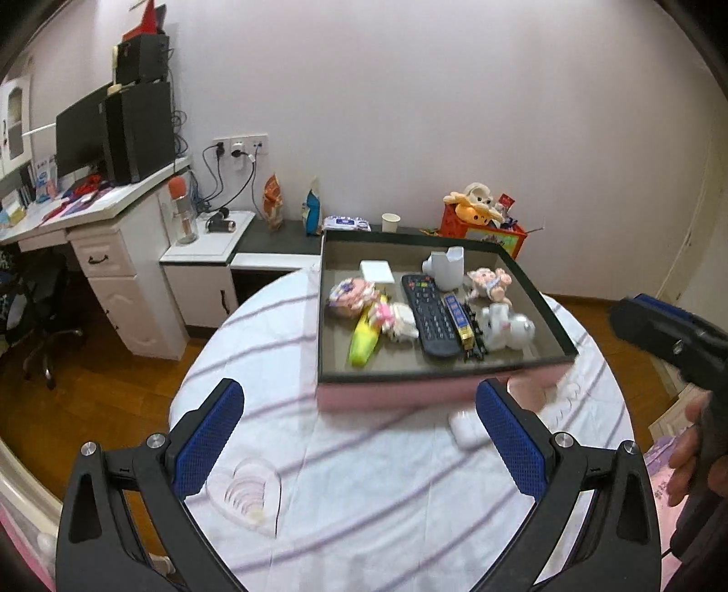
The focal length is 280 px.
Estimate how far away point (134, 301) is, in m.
0.790
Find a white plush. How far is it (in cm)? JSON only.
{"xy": [503, 325], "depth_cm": 28.4}
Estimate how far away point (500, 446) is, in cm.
8.2
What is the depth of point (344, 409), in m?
0.239
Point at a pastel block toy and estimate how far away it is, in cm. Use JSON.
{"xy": [352, 293], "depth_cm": 31.3}
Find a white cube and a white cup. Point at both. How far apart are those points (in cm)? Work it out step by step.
White cube: pixel (377, 273), depth: about 36.1 cm
White cup: pixel (448, 268), depth: about 35.9 cm
Offset across the image: about 9.5 cm
Depth offset = 36.1 - 35.9 = 0.2 cm
Distance = sqrt(offset across the image^2 + depth offset^2) = sqrt(9.5^2 + 0.2^2) = 9.5 cm
